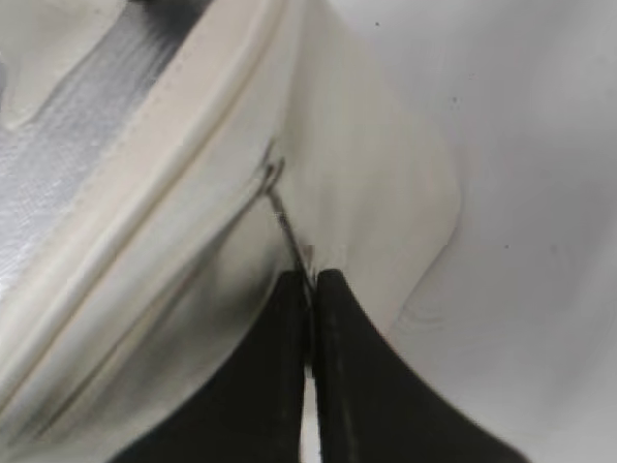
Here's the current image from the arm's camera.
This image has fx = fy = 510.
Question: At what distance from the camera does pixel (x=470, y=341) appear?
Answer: 7.4 in

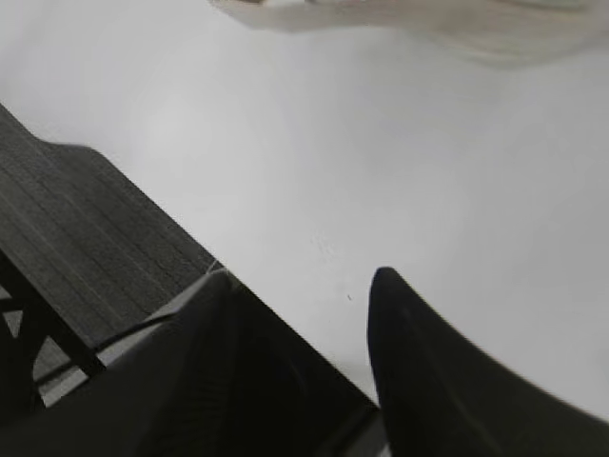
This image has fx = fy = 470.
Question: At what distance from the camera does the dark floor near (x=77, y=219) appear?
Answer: 49.5 in

